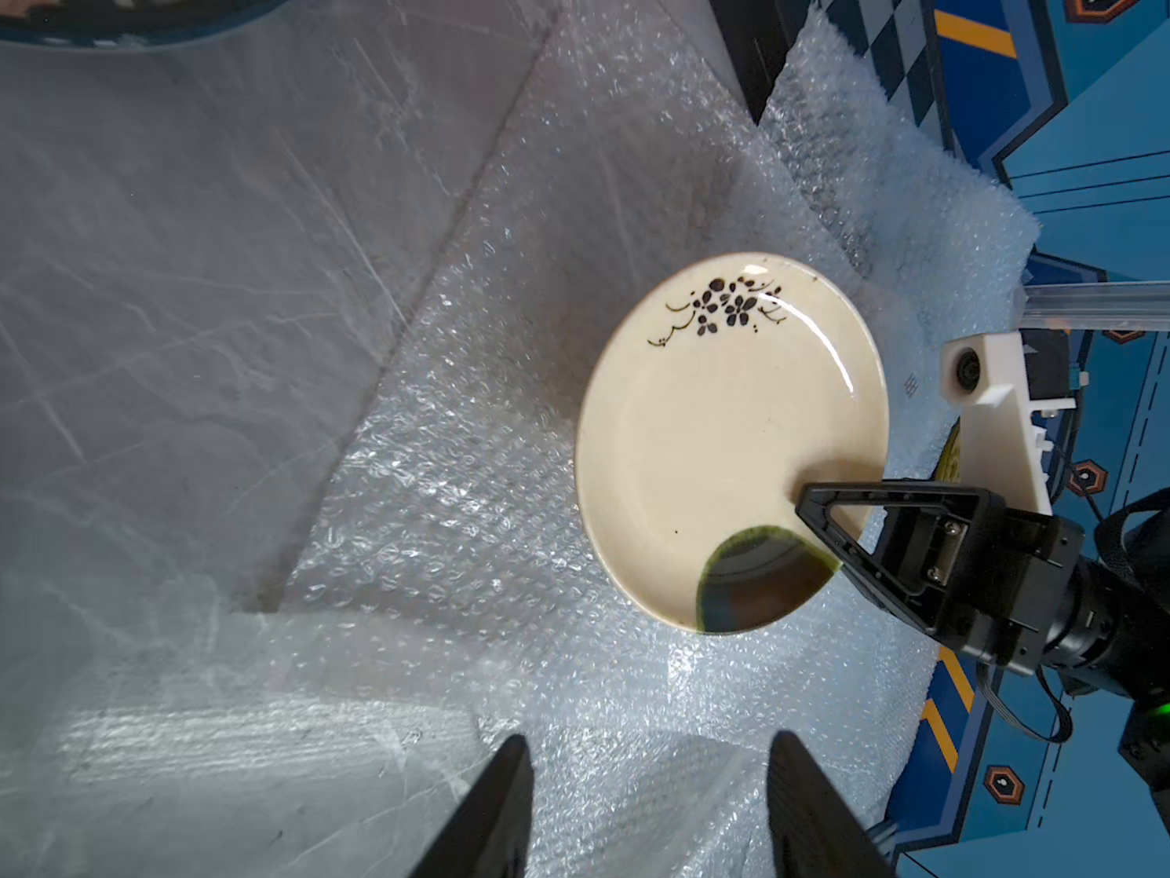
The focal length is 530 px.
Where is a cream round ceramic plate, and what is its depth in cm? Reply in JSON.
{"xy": [736, 390], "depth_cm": 22.8}
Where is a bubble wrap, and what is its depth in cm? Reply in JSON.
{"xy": [632, 178], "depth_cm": 26.0}
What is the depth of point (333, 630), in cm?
20.8
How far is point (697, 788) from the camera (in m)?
0.397
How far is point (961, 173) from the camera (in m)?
0.366
